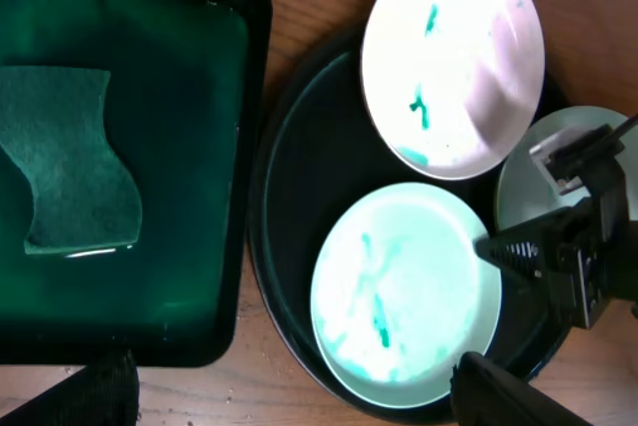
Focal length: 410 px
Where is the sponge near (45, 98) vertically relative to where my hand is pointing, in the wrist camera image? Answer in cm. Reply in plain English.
A correction of 3.0 cm up.
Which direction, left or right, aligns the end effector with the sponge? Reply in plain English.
Pretty sure it's left.
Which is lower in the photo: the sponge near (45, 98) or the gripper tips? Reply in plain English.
In the photo, the gripper tips appear lower than the sponge near (45, 98).
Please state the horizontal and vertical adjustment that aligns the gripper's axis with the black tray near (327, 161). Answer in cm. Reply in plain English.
The gripper should go 2.6 cm to the right and 2.7 cm down.
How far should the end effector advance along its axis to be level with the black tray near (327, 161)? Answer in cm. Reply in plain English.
About 25.3 cm.
